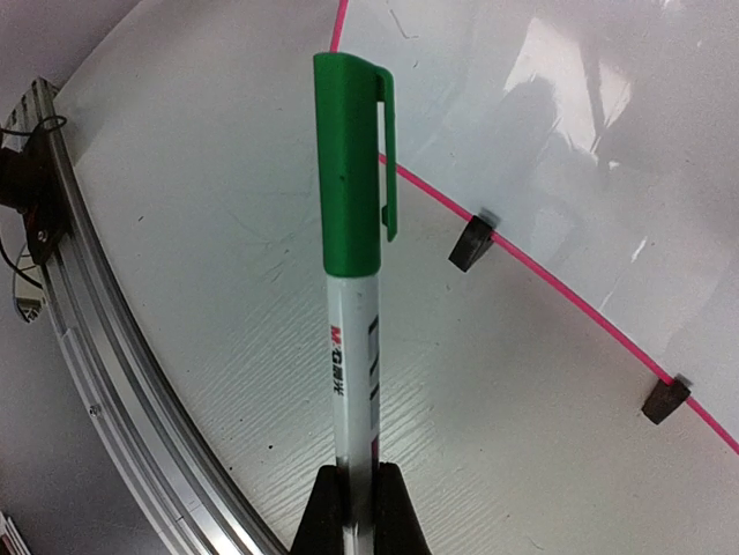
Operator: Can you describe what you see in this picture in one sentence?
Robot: A gripper holds a white marker with a green cap above a pale surface, with a pink cord running past small black clips and a metal rail on the left.
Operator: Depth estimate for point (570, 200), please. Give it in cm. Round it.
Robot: around 18 cm
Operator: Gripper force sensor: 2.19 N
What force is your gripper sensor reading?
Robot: The gripper force sensor reads 2.19 N.
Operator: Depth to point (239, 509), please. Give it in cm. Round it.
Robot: around 26 cm
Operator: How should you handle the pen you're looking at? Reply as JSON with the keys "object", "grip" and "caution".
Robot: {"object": "marker pen", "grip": "hold the barrel firmly but gently between the fingers", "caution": "avoid knocking or pulling the cap off"}
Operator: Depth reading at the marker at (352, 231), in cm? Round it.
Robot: around 7 cm
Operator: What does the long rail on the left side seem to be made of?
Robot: It looks like it is made of metal, probably aluminium.
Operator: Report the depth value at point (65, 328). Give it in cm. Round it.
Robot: around 32 cm
